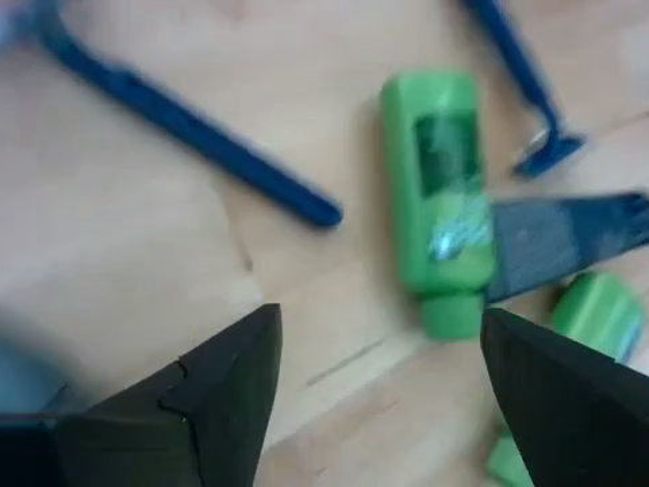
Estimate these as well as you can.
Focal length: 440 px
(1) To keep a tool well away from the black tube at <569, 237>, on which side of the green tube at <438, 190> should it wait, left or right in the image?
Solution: left
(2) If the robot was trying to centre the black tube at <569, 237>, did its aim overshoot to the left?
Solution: yes
